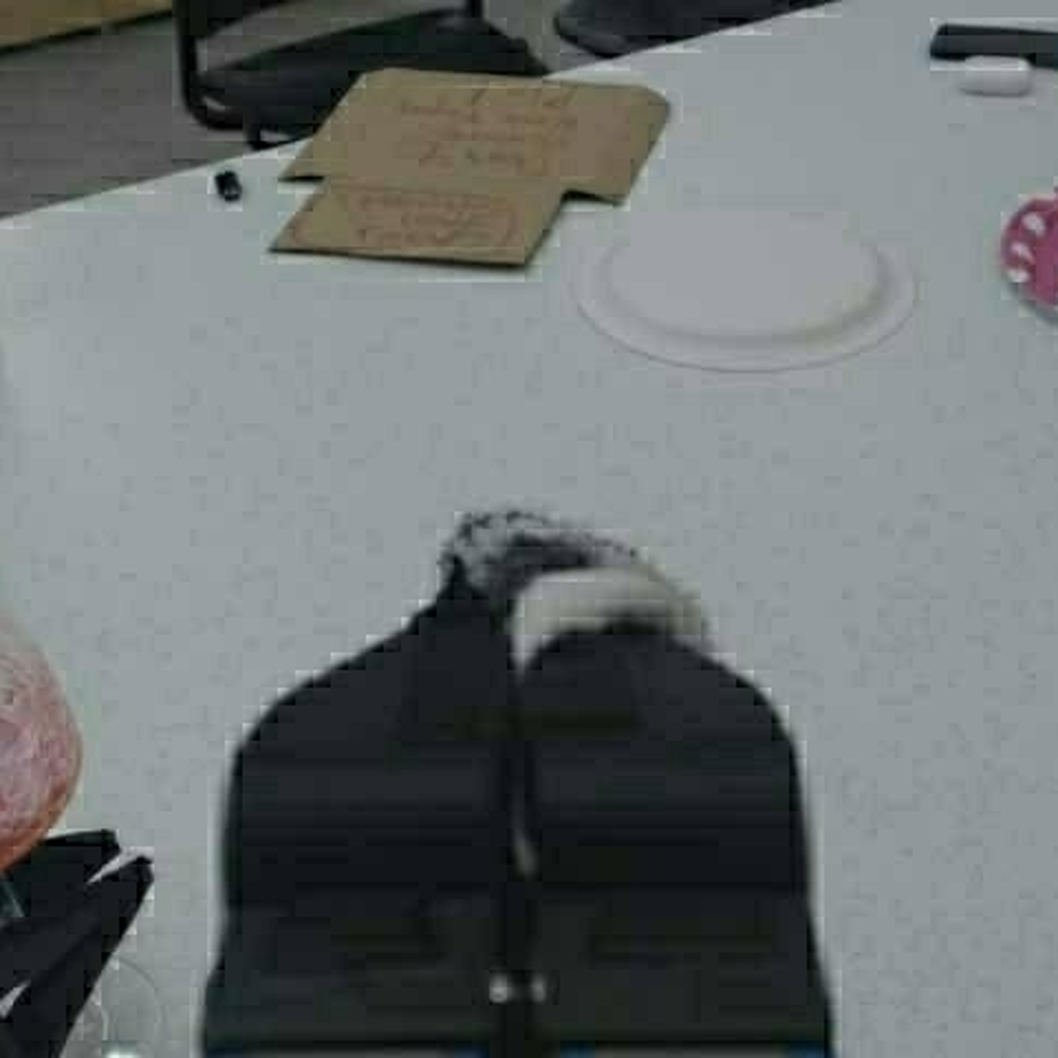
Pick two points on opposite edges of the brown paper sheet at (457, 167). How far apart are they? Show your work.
Physical size ≈ 25.4 cm
Edges: (297, 157), (634, 179)
Size in pixels = √((634 - 297)² + (179 - 157)²) = 338 px
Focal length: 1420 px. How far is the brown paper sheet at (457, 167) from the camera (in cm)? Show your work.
Depth = focal length × physical size / size in pixels = 1420 × 25.4 / 338 = 106.7 cm
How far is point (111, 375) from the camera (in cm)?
83.2
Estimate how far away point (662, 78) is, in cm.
115.6
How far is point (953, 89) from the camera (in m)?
1.110
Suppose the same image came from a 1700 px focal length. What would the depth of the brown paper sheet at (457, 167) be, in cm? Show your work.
Depth = focal length × physical size / size in pixels = 1700 × 25.4 / 338 = 127.8 cm
